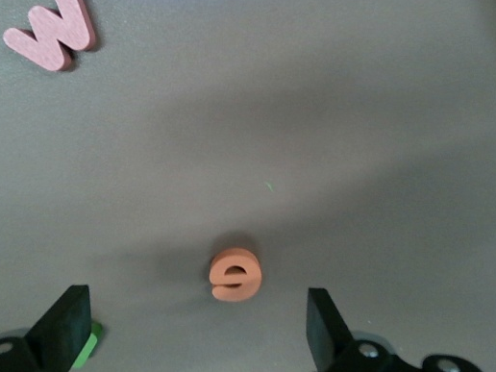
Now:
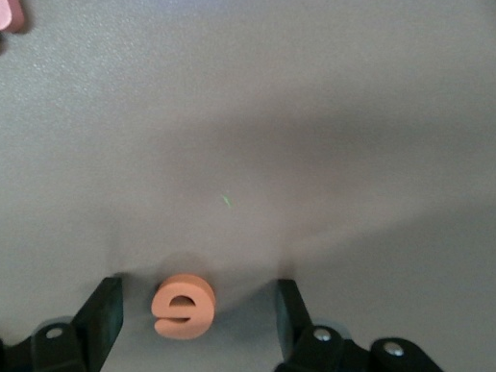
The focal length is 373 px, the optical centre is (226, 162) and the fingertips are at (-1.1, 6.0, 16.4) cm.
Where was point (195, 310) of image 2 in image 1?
[246, 277]
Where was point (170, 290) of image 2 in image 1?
[225, 262]
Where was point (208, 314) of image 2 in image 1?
[256, 279]
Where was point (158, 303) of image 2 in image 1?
[214, 273]
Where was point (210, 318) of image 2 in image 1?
[259, 282]
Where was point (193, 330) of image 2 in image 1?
[245, 292]
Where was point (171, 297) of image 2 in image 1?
[226, 267]
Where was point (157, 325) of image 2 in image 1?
[214, 291]
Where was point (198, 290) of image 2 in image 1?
[247, 260]
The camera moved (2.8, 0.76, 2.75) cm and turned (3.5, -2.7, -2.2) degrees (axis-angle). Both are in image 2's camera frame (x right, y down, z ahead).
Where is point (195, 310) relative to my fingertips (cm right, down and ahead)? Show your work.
Match in image 1: (246, 277)
Lens distortion: small
Without the rotation = (246, 277) rotated by (-3.5, 2.7, 2.2) degrees = (259, 304)
Shift in x = 259 − 195 = 64 px
Pixels from centre = 259 − 226 = 33 px
Depth = (focal length × move right − pixels from centre × move ahead) ÷ shift = (373 × 2.8 − 33 × 2.75) ÷ 64 = (1044.4 − 90.75) ÷ 64 = 953.65 ÷ 64 = 14.9 cm
Right of the camera = (x − centre x) × depth ÷ focal length = (195 − 226) × 14.9 ÷ 373 = -1.2 cm
Down from the camera = (y − centre y) × depth ÷ focal length = (310 − 162) × 14.9 ÷ 373 = 5.9 cm
From the fingertips = (right, down, depth) − fingertips = (-1.2, 5.9, 14.9) − (-1.1, 6.0, 16.4) = (-0.1, -0.1, -1.5) cm
Would closing now pinch that exact spot? yes
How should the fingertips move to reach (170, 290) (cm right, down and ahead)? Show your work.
Match in image 1: (225, 262)
Lens distortion: small
Without the rotation = (225, 262) rotated by (-3.5, 2.7, 2.2) degrees = (238, 287)
Shift in x = 238 − 170 = 68 px
Pixels from centre = 238 − 226 = 12 px
Depth = (focal length × move right − pixels from centre × move ahead) ÷ shift = (373 × 2.8 − 12 × 2.75) ÷ 68 = (1044.4 − 33) ÷ 68 = 1011.4 ÷ 68 = 14.9 cm
Right of the camera = (x − centre x) × depth ÷ focal length = (170 − 226) × 14.9 ÷ 373 = -2.2 cm
Down from the camera = (y − centre y) × depth ÷ focal length = (290 − 162) × 14.9 ÷ 373 = 5.1 cm
From the fingertips = (right, down, depth) − fingertips = (-2.2, 5.1, 14.9) − (-1.1, 6.0, 16.4) = (-1.1, -0.9, -1.5) cm
Would closing now pinch that exact spot? yes
